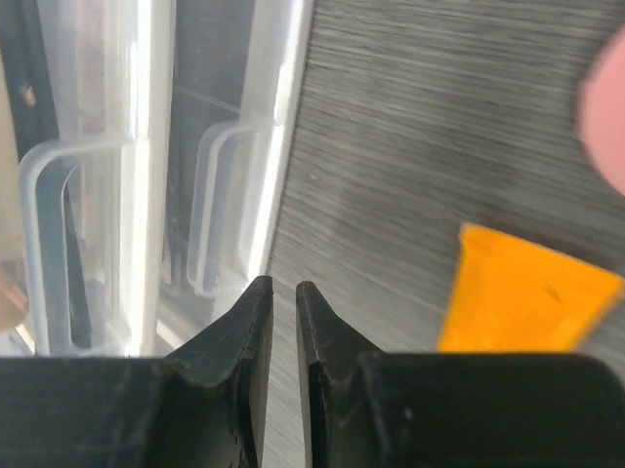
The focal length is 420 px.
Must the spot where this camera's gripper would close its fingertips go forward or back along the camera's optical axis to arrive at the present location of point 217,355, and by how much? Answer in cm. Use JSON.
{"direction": "back", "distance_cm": 7.0}

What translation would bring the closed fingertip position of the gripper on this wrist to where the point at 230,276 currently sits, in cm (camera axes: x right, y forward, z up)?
(-3.2, 7.0, -0.2)

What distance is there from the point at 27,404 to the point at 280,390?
217mm

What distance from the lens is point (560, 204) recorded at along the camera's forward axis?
5.26 inches

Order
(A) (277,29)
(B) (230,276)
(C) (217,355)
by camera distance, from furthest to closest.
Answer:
(B) (230,276), (A) (277,29), (C) (217,355)

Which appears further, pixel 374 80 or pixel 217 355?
pixel 374 80

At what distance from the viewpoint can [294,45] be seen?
0.168 m

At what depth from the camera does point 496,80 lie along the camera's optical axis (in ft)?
0.444

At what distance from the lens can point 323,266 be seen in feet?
0.638

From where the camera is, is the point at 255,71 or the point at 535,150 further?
the point at 255,71

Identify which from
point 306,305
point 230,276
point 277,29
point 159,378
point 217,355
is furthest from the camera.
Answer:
point 230,276

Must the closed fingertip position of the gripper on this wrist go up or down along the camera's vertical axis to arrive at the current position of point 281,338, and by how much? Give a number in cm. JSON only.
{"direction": "down", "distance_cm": 3.6}

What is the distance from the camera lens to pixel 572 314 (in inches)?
5.08

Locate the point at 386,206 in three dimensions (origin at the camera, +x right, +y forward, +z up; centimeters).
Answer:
(2.9, 16.8, 1.1)

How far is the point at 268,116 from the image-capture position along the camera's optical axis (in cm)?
18.1

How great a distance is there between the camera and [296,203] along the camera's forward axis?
0.195 m

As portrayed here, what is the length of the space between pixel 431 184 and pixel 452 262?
3.0 cm

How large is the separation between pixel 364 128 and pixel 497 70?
0.050 m

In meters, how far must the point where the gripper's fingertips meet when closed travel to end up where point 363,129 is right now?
0.070

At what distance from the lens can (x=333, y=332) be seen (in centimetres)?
9.4

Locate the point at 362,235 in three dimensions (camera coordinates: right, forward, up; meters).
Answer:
(0.021, 0.178, -0.001)

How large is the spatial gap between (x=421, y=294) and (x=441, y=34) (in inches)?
3.70

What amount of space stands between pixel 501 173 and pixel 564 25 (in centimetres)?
4.4

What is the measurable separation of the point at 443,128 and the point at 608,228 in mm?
58

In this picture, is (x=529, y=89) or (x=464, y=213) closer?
(x=529, y=89)

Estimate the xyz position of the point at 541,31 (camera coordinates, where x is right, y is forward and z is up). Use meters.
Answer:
(0.066, 0.126, 0.059)

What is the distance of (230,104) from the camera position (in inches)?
7.43
